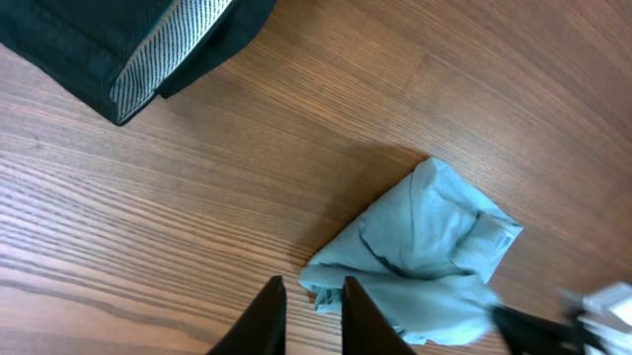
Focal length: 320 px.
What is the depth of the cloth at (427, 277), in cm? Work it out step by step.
Real size ≈ 16.6 cm
Edge pixels: (366, 209), (479, 335)
Size in the image = sqrt((479 - 366)^2 + (335 - 209)^2) = 169 px
Depth = focal length * real size / size in the image = 320 * 16.6 / 169 = 31.4 cm
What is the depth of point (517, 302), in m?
0.46
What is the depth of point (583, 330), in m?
0.22
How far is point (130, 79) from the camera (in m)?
0.16
